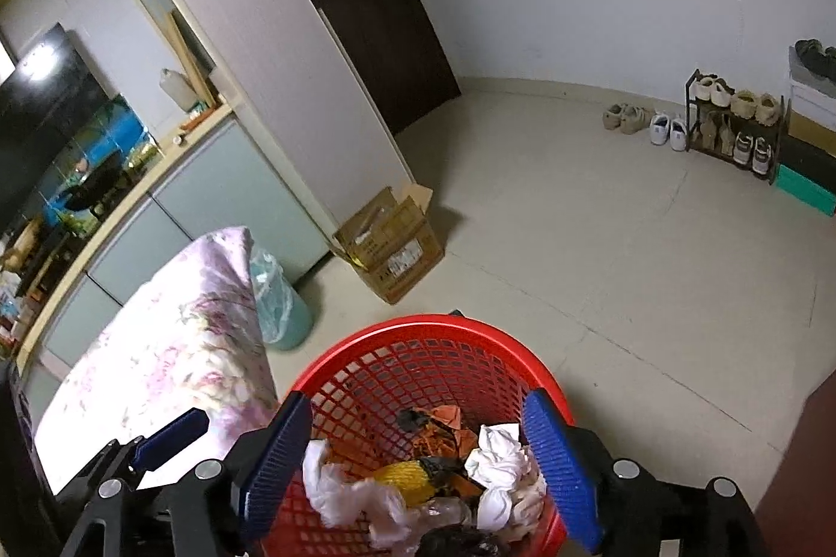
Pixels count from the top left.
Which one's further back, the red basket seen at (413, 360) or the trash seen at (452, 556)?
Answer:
I think the red basket.
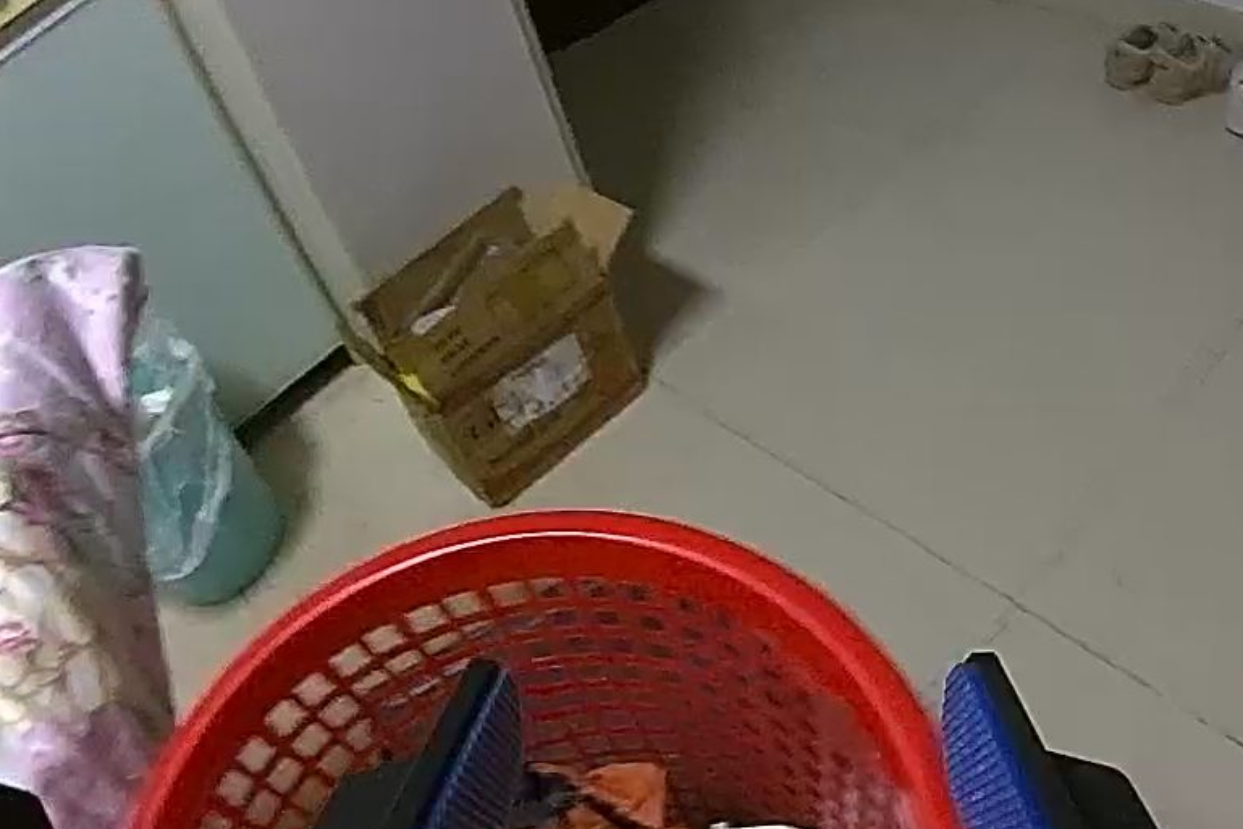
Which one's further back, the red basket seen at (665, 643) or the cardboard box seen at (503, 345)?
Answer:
I think the cardboard box.
